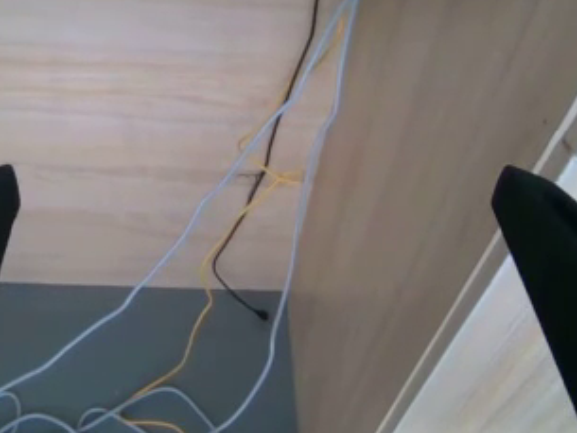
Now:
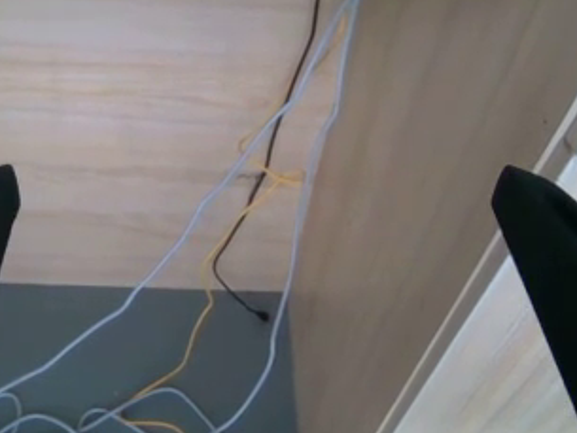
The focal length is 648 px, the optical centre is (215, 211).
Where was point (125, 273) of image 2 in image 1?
[125, 272]
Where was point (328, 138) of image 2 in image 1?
[327, 138]
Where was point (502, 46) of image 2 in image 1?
[502, 45]
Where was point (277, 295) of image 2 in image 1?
[276, 295]
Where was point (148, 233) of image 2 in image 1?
[147, 232]
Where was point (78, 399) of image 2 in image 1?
[78, 399]
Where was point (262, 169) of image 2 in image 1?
[261, 168]
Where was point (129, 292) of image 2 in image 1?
[129, 291]
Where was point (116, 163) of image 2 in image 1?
[115, 162]
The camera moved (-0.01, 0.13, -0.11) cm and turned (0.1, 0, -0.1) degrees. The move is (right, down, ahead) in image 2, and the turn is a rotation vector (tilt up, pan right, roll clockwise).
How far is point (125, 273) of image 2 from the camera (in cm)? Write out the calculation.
In image 1: (125, 272)
Lens distortion: small
Without the rotation = (125, 272) rotated by (-0.1, 0, 0.1) degrees = (125, 273)
Disparity in x = 125 − 125 = 0 px, too small to triangulate
Depth ≈ 128.7 cm
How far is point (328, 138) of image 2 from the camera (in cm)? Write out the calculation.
In image 1: (327, 138)
Lens distortion: small
Without the rotation = (327, 138) rotated by (-0.1, 0, 0.1) degrees = (327, 139)
Disparity in x = 327 − 328 = -1 px, too small to triangulate
Depth ≈ 99.8 cm
